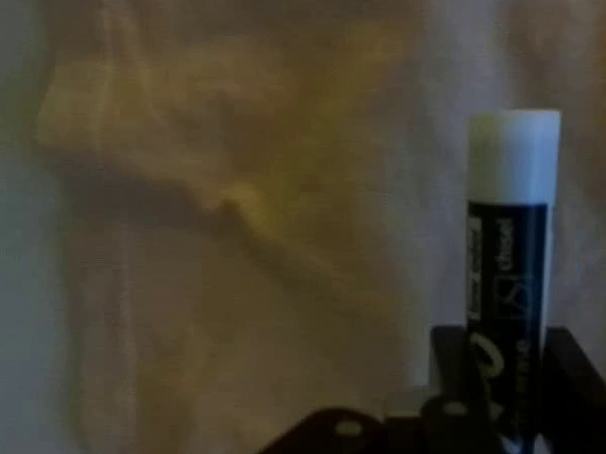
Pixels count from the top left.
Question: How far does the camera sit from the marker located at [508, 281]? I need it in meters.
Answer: 0.146 meters.

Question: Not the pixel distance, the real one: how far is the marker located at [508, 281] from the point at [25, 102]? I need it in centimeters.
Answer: I get 16.7 centimeters.

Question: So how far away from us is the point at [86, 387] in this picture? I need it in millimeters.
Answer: The camera is 256 millimeters from the point at [86, 387].

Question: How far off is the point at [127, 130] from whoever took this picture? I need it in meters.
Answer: I'd estimate 0.230 meters.

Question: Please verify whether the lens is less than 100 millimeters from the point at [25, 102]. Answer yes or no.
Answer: No

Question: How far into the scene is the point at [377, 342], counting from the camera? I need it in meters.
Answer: That's 0.214 meters.

